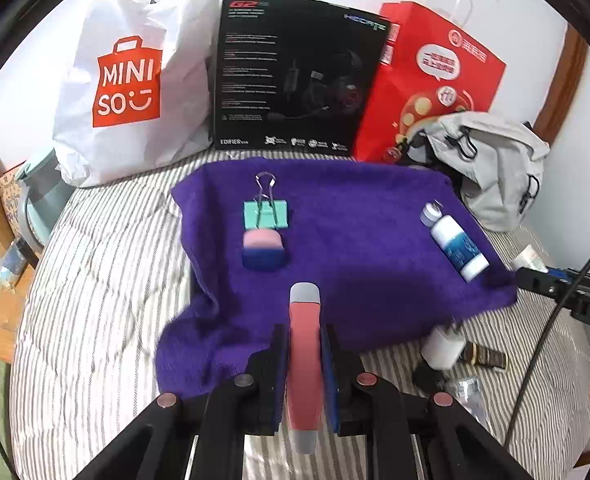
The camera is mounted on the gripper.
**How far is the purple towel seen at (x=348, y=245) from me, looking through this camera in inches? Just the number.**
9.7

**How far away does the surface at (x=117, y=352) sit from the point where this was shot in inches? Just the number.**
5.9

**Point to a pink pen.**
(x=304, y=352)

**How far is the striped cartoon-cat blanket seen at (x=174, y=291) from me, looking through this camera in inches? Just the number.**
No striped cartoon-cat blanket visible

